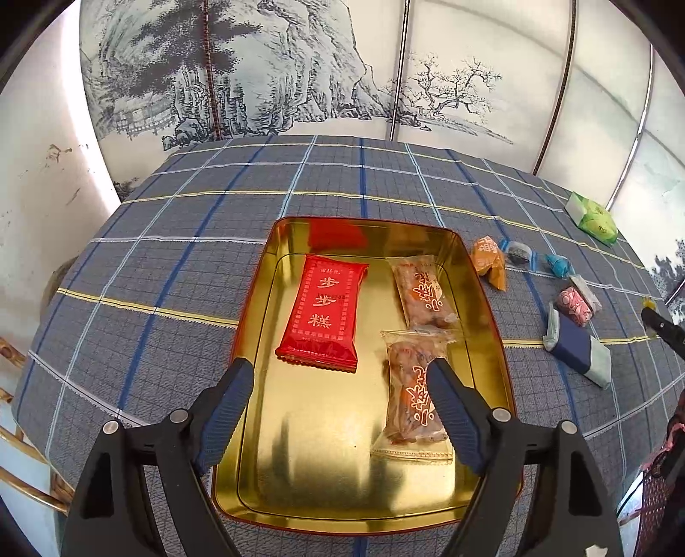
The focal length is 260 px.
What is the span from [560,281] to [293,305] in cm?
35.2

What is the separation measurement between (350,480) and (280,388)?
0.278 ft

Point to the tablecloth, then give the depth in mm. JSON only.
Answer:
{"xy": [171, 274], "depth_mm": 248}

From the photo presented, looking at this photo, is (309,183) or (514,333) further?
(309,183)

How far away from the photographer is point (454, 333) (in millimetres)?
206

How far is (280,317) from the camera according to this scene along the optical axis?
0.222 metres

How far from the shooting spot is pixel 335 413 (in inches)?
6.85

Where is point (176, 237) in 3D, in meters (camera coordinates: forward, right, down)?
(0.290, -0.214, -0.071)

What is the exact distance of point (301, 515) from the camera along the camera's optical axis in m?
0.125

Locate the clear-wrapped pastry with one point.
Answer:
[411,394]

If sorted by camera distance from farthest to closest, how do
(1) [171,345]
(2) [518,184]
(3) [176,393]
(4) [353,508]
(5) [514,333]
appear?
(2) [518,184]
(5) [514,333]
(1) [171,345]
(3) [176,393]
(4) [353,508]

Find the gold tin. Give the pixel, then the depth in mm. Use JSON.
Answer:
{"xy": [257, 300], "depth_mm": 188}

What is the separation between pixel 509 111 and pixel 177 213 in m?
0.847

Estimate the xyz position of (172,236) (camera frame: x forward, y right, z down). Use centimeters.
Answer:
(29.0, -22.1, -7.2)

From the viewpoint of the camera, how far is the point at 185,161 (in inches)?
18.07

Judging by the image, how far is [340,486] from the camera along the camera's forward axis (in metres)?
0.140

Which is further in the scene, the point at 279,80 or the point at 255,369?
the point at 279,80

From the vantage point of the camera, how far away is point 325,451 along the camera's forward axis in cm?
15.6

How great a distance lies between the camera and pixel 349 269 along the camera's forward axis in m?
0.240

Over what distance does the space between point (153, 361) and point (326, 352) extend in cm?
15.6
